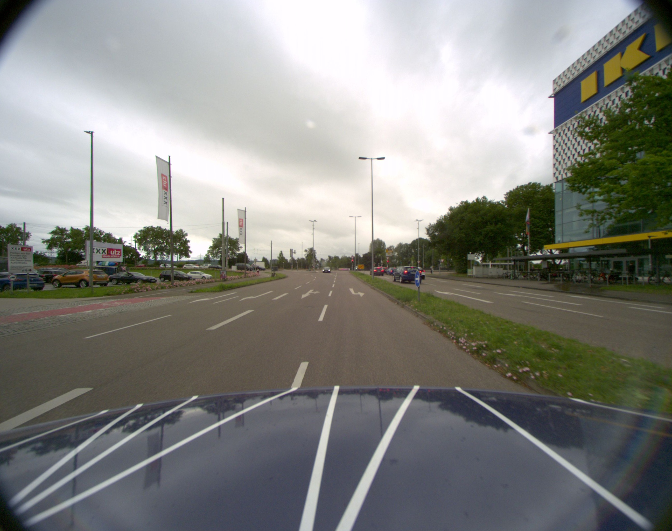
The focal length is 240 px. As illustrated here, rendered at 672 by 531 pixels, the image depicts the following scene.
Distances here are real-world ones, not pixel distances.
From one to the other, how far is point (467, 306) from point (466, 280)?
2340cm

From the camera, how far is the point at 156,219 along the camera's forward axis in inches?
742

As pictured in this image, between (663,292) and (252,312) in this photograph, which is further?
(663,292)

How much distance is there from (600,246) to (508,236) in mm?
14892

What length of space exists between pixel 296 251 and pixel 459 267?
45288 millimetres

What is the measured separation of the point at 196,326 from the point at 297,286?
1425cm

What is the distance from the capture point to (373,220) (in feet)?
77.1

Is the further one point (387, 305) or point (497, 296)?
point (497, 296)

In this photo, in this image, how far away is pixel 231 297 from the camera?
14.9 m

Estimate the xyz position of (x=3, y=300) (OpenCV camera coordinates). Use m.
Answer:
(-19.07, 1.84, 13.48)

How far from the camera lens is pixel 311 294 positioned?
15.0m

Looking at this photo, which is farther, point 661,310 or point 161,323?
point 661,310

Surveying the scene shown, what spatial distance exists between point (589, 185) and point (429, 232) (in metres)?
22.7

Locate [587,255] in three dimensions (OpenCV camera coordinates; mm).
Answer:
(19930, -1030, 18824)

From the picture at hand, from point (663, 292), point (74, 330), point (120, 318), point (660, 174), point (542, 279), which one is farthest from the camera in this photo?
point (542, 279)

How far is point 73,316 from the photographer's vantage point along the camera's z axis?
375 inches

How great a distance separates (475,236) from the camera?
3223 centimetres

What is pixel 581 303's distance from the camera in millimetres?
10874

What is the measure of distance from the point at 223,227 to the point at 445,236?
29994 mm

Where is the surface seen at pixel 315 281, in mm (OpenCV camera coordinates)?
(-2459, 1580, 26947)

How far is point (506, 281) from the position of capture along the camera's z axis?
85.8 ft

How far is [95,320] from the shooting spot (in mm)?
9043

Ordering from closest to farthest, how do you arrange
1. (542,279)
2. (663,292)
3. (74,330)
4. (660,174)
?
(74,330) < (660,174) < (663,292) < (542,279)
